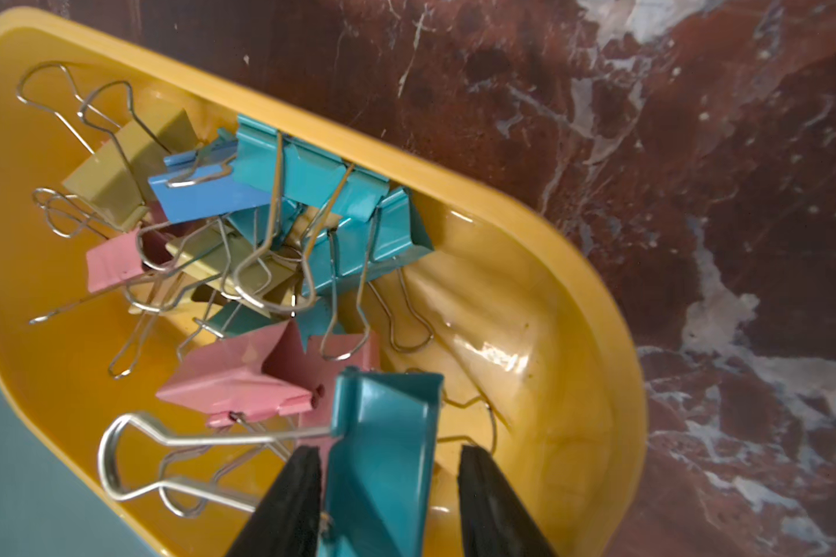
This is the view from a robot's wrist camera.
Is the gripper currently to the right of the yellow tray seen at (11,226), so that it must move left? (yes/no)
yes
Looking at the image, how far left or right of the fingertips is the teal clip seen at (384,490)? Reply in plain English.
I'd say 0.001 metres to the left.
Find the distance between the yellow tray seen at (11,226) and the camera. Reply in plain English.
The camera is 0.173 metres from the yellow tray seen at (11,226).
